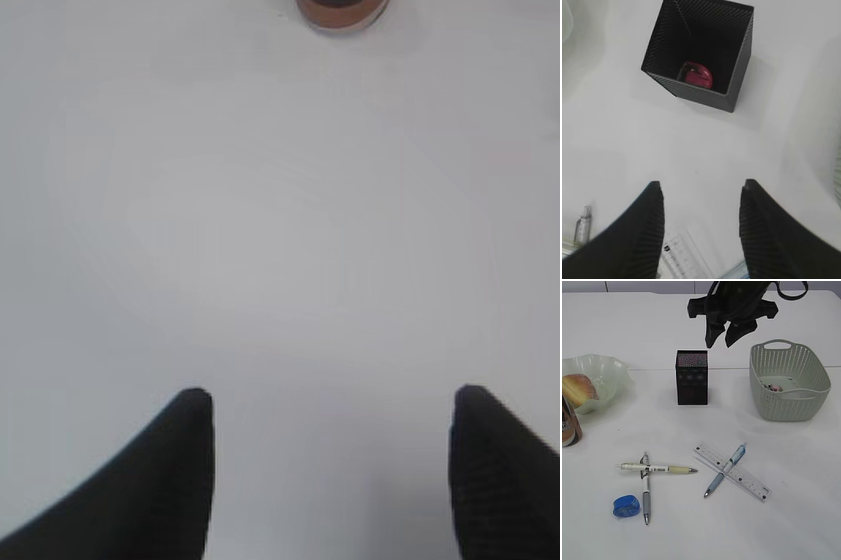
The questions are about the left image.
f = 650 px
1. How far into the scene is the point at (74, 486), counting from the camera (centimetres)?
37.4 centimetres, roughly.
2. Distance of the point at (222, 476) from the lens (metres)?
The camera is 0.368 metres from the point at (222, 476).
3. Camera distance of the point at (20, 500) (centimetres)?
Depth: 37.6 centimetres.
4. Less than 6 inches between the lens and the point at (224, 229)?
No
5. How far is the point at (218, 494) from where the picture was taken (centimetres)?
Roughly 36.7 centimetres from the viewpoint.
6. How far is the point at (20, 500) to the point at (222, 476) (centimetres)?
~11.2 centimetres
